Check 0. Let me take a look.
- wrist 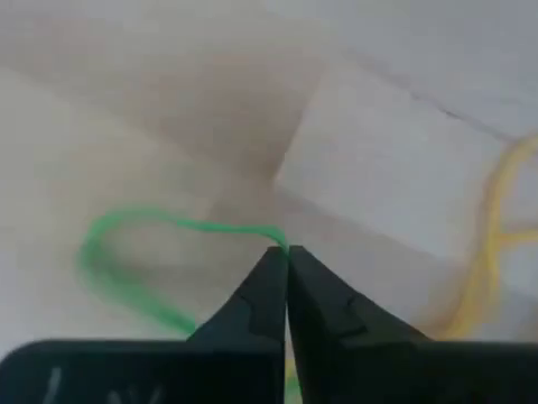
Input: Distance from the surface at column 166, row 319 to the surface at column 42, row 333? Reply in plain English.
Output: Around 5 centimetres.
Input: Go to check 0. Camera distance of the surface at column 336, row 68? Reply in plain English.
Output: Approximately 11 centimetres.
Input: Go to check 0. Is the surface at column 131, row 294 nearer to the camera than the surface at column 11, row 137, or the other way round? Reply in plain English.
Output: Should be the surface at column 11, row 137.
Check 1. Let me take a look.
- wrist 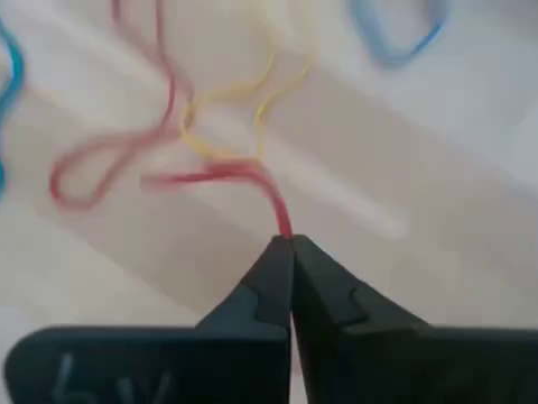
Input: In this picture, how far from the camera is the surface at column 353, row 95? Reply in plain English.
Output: 19 centimetres or so.
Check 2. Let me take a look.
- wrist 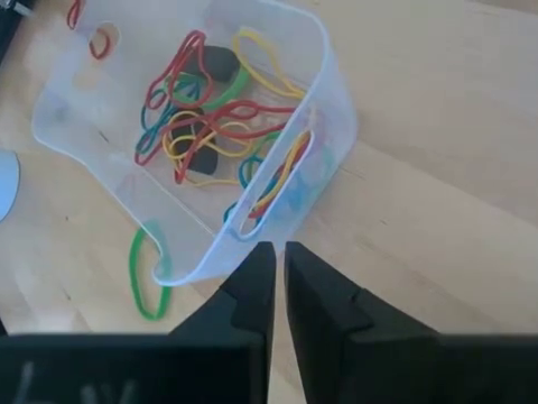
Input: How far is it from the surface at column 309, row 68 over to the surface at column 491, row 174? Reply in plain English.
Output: Just about 13 centimetres.
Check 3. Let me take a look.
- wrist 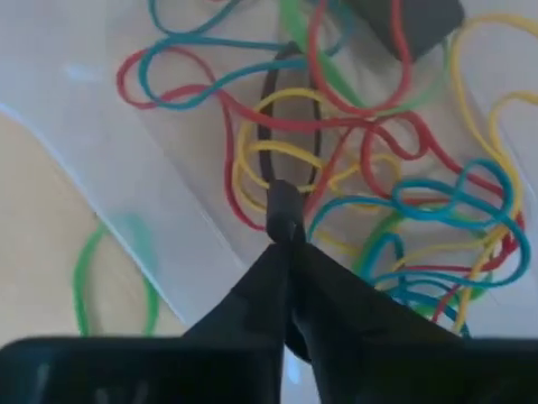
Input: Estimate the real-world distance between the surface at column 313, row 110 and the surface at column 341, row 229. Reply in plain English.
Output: approx 5 centimetres
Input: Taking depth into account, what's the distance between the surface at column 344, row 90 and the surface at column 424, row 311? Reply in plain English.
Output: Around 10 centimetres.
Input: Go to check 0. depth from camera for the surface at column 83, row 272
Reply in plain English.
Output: About 12 centimetres from the camera.
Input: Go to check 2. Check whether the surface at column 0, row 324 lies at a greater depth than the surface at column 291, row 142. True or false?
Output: True.
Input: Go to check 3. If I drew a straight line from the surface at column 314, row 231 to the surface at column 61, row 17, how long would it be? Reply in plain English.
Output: 13 centimetres or so.
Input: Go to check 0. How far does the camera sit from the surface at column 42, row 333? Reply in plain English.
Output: Close to 13 centimetres.
